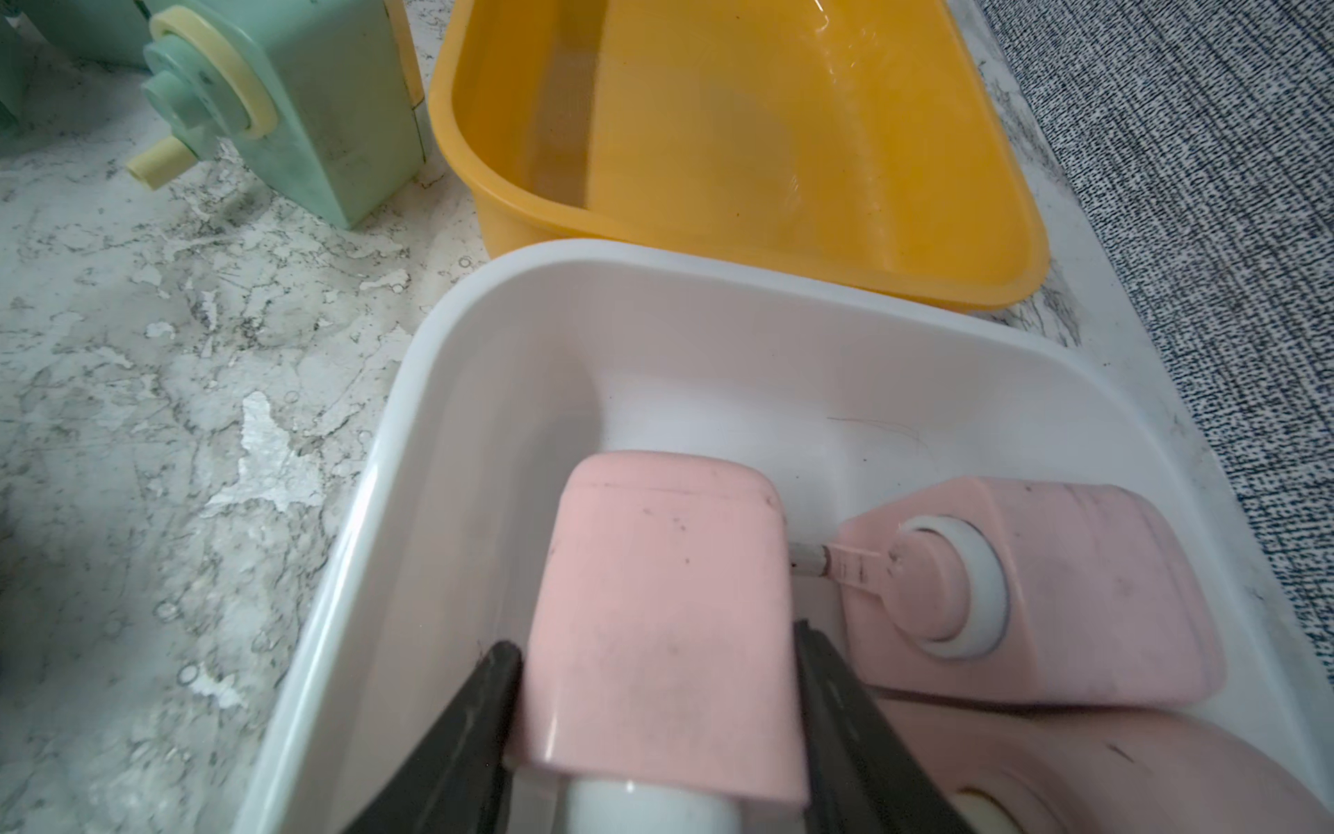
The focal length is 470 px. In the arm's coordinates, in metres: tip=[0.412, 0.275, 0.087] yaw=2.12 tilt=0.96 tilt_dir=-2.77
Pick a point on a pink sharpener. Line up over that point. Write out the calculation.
Pink sharpener: at (660, 667)
Where the gripper would land: (652, 671)
Gap right in the picture ≈ -0.004 m
Gap up in the picture ≈ 0.000 m
Picture right, in the arm's axes = (cos(yaw), sin(yaw)) = (cos(2.12), sin(2.12)) = (-0.522, 0.853)
Picture up, in the arm's axes = (-sin(yaw), cos(yaw)) = (-0.853, -0.522)
Move = gap right × picture right + gap up × picture up = -0.004 × (-0.522, 0.853) + 0.000 × (-0.853, -0.522) = (0.002, -0.003) m
Goal = tip + move = (0.412, 0.275) + (0.002, -0.003) = (0.414, 0.272) m
Distance to move = √(0.002² + (-0.003)²) = 0.004 m
Lined up to begin with (within 0.02 m)? 0.004 < 0.02, so yes
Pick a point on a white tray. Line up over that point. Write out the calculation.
White tray: at (595, 345)
Where the gripper would land: (652, 671)
Gap right in the picture ≈ -0.013 m
Gap up in the picture ≈ 0.099 m
Picture right, in the arm's axes = (cos(yaw), sin(yaw)) = (cos(2.12), sin(2.12)) = (-0.522, 0.853)
Picture up, in the arm's axes = (-sin(yaw), cos(yaw)) = (-0.853, -0.522)
Move = gap right × picture right + gap up × picture up = -0.013 × (-0.522, 0.853) + 0.099 × (-0.853, -0.522) = (-0.078, -0.063) m
Goal = tip + move = (0.412, 0.275) + (-0.078, -0.063) = (0.334, 0.212) m
Distance to move = √((-0.078)² + (-0.063)²) = 0.100 m
Lined up to begin with (within 0.02 m)? 0.100 ≥ 0.02, so no
